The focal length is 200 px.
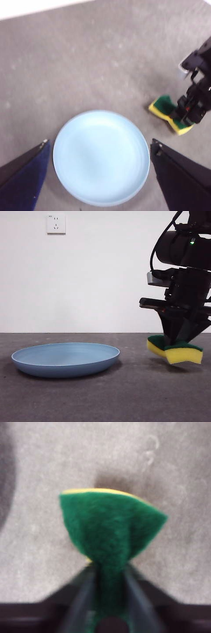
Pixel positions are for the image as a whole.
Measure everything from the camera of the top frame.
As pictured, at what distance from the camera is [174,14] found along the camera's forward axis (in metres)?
0.84

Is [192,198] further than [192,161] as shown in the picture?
No

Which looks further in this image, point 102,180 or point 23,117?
point 23,117

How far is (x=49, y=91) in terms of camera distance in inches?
20.57

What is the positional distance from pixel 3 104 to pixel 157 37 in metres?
0.56

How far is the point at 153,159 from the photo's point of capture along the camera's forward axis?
100 millimetres

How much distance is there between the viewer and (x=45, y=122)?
1.540 ft

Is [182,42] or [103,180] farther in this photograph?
[182,42]

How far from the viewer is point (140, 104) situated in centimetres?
54.0

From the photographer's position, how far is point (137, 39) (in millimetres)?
704

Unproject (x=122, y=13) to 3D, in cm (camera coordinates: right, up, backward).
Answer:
(6.6, 36.1, -78.8)

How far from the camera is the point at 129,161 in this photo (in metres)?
0.44

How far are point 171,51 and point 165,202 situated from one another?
680mm

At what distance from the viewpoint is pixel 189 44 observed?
2.387 ft

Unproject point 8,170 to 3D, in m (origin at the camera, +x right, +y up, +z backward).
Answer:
(-0.037, -0.025, -0.075)

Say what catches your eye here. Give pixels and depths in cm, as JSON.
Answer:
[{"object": "whole plate", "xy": [101, 157], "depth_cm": 43.3}, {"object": "sponge", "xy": [166, 110], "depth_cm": 49.9}]

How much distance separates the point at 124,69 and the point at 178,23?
36.7 centimetres

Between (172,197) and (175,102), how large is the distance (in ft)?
1.70
